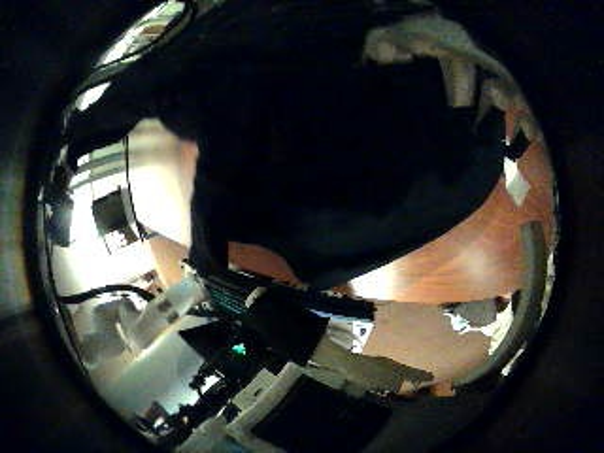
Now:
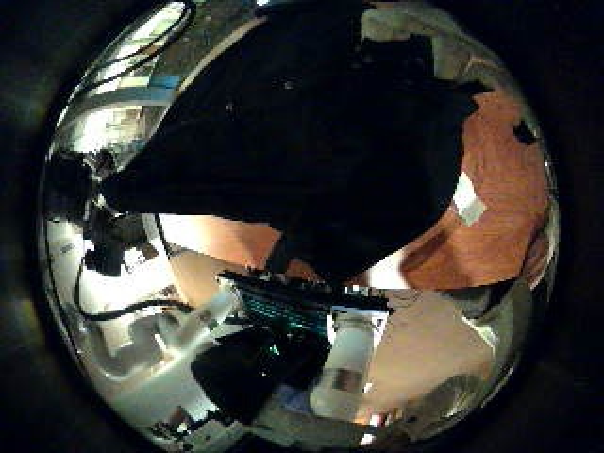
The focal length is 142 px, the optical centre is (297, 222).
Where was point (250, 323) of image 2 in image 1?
[217, 317]
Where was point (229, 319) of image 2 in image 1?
[193, 311]
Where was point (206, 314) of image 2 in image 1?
[166, 303]
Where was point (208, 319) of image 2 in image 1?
[168, 309]
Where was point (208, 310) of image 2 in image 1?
[168, 299]
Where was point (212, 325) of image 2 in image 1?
[173, 316]
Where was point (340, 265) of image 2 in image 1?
[308, 258]
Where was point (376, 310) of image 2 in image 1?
[357, 318]
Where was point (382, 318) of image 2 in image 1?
[364, 327]
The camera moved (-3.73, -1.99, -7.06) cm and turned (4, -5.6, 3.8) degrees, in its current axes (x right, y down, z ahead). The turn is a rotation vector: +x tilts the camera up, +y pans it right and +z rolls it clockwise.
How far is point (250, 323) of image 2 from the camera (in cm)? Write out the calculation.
In image 1: (217, 317)
Lens distortion: too large to triangulate
Depth by eye ≈ 49.9 cm
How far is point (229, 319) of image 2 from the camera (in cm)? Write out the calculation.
In image 1: (193, 311)
Lens distortion: too large to triangulate
Depth by eye ≈ 45.9 cm
